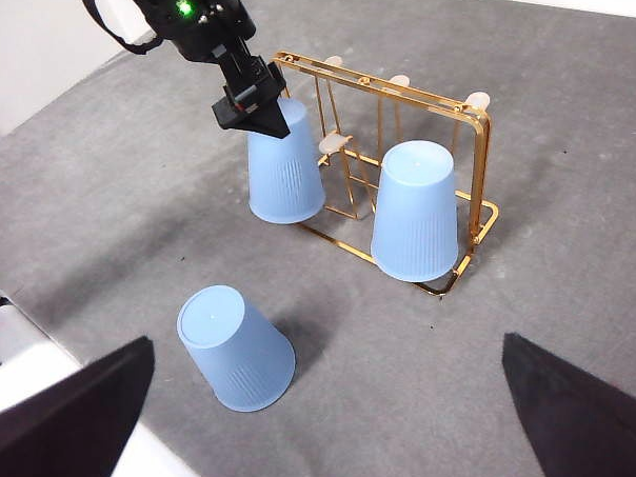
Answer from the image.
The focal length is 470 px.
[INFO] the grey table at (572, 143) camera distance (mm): 543
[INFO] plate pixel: No plate in view.
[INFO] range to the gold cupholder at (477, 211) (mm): 428
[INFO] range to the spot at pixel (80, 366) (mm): 506
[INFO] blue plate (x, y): Not in frame.
